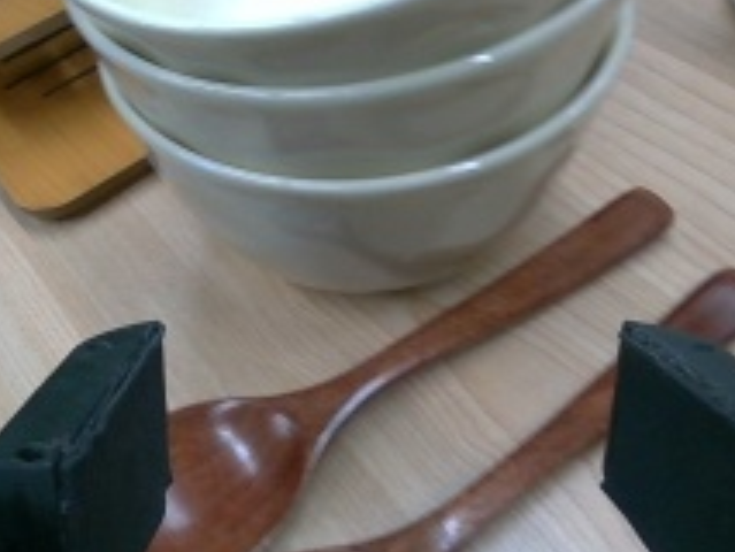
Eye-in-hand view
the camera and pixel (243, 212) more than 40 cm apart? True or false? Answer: False
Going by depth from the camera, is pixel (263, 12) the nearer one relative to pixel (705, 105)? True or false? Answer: True
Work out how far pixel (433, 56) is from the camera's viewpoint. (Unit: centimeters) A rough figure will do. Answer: 12 cm
